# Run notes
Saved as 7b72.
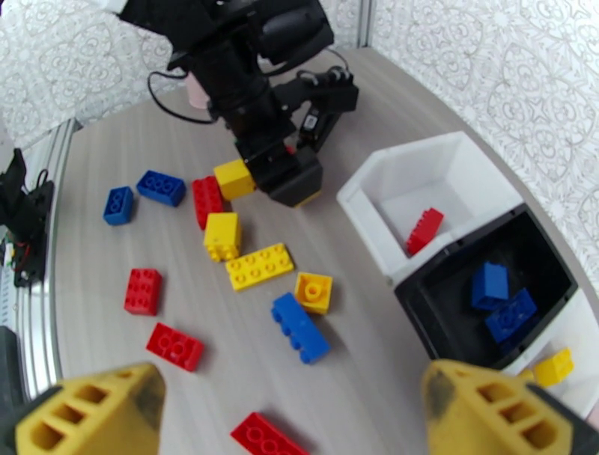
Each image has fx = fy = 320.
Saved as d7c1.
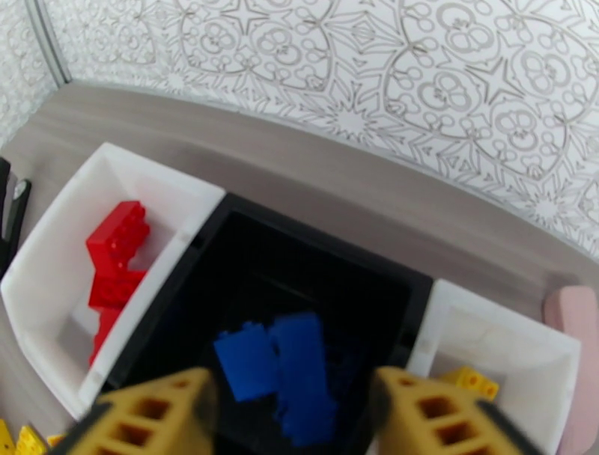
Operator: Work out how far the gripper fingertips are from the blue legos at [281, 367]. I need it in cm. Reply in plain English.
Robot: Approximately 7.7 cm.
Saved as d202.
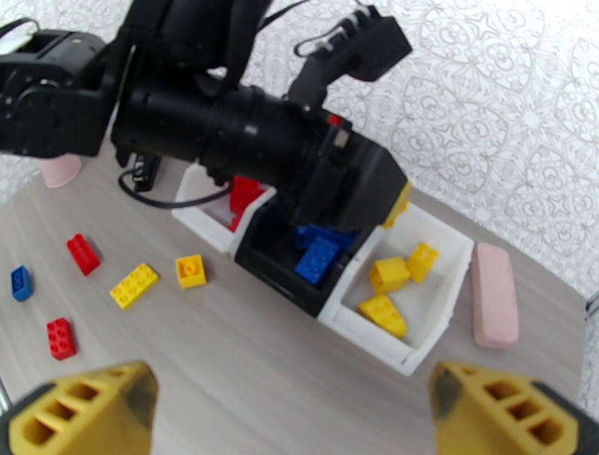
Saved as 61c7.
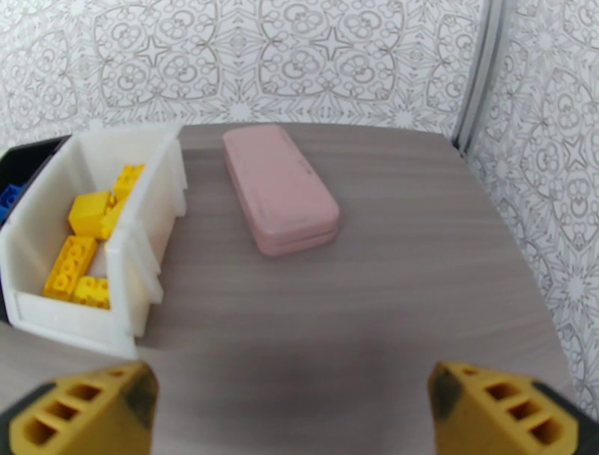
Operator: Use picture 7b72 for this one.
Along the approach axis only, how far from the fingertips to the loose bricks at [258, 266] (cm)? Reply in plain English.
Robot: About 21.0 cm.
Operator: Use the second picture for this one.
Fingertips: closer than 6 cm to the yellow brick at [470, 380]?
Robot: No.
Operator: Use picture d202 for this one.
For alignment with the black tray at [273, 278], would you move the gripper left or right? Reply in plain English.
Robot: Looks like left.
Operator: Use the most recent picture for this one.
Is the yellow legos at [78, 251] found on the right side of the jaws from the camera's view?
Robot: No.
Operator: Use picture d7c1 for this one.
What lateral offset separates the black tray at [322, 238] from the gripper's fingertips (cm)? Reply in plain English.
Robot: About 1.0 cm right.
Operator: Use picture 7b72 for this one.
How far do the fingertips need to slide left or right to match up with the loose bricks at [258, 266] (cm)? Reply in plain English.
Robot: Around 4.1 cm left.
